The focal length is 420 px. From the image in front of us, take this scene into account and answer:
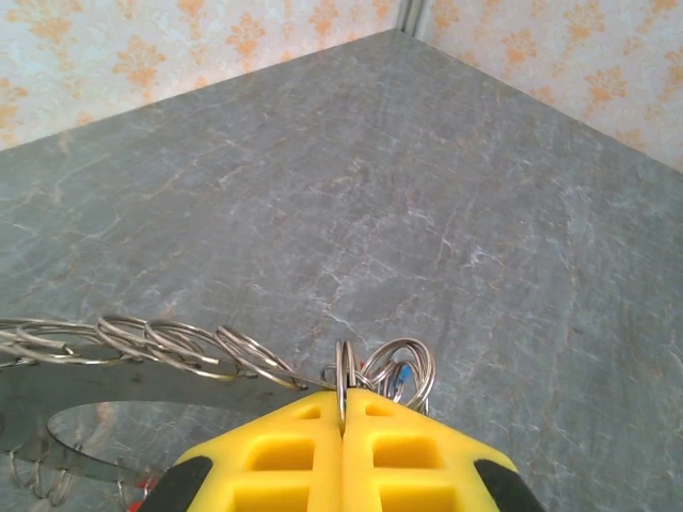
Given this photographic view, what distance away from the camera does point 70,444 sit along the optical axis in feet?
0.772

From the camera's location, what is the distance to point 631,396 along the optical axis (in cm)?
31.0

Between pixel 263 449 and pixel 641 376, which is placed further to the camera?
pixel 641 376

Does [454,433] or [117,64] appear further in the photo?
[117,64]

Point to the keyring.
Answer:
(353, 365)

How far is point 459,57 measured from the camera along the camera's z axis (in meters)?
0.723

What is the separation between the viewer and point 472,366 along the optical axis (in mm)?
307

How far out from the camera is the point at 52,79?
0.390 meters

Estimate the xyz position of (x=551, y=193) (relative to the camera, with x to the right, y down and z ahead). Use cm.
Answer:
(23.9, -7.0, 46.3)

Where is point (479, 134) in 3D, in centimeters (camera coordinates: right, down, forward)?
(17.9, -15.2, 52.2)

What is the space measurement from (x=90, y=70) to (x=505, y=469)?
1.604 feet

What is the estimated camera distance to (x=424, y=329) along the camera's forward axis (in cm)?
32.2

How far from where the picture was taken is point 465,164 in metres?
0.474

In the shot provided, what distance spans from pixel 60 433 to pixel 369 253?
0.248m

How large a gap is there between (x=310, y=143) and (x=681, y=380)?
393mm

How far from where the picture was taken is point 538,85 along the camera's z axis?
658mm

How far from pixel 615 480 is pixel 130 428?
0.305 meters

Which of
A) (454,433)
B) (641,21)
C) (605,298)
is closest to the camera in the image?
(454,433)
